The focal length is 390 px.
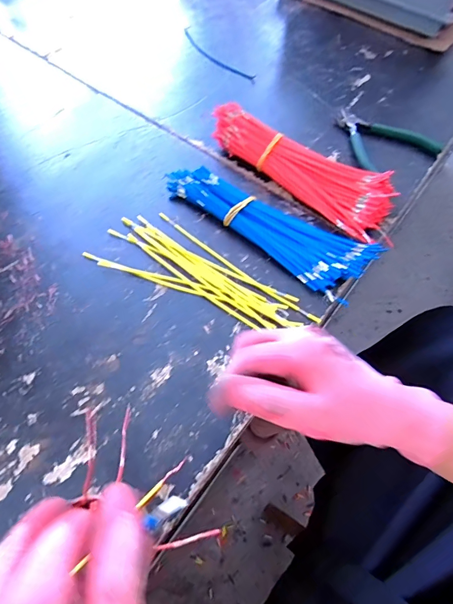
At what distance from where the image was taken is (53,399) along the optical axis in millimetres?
372

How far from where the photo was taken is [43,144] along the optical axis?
543mm

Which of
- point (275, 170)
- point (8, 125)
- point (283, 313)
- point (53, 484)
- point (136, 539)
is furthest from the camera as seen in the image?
point (8, 125)

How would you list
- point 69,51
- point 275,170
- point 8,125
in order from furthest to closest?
1. point 69,51
2. point 8,125
3. point 275,170

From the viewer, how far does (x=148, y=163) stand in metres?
0.515

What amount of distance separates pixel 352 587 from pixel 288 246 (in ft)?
1.154

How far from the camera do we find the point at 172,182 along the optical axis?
0.483m

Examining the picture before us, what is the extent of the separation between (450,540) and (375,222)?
13.12 inches

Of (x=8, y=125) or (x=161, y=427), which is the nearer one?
(x=161, y=427)

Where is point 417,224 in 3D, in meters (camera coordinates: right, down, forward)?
(0.557, -0.227, 1.137)

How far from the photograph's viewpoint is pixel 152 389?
376mm

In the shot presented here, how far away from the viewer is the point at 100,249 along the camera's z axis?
0.454 meters

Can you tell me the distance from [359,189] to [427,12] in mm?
427

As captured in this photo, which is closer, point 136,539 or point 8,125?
point 136,539

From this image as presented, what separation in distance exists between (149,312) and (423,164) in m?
0.417

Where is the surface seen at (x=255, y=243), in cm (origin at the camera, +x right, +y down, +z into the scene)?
(3.4, -6.8, 45.3)

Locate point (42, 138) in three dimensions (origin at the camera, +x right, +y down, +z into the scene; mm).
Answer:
(-259, -231, 548)

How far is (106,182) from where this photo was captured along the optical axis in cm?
49.7

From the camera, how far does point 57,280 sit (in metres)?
0.435

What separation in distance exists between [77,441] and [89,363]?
0.075 m

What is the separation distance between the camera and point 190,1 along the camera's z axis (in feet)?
2.319

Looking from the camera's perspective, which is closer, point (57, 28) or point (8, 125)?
point (8, 125)

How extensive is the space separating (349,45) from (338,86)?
12.0 cm
